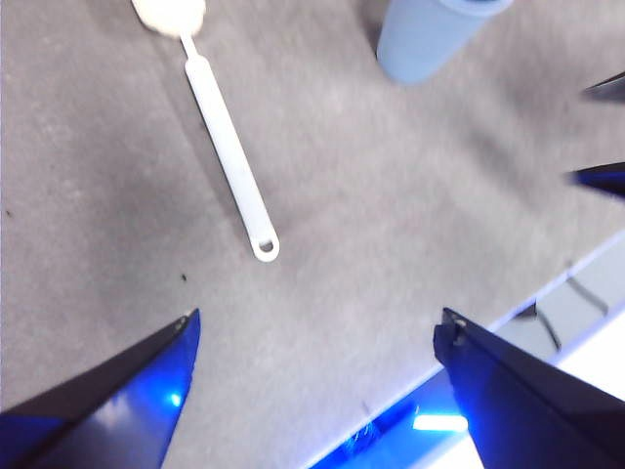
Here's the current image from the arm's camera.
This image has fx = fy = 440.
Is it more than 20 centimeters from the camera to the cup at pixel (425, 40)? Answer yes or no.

Yes.

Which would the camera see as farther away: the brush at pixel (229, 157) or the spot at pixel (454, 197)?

The spot at pixel (454, 197).

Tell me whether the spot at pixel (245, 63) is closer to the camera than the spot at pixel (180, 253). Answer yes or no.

No.

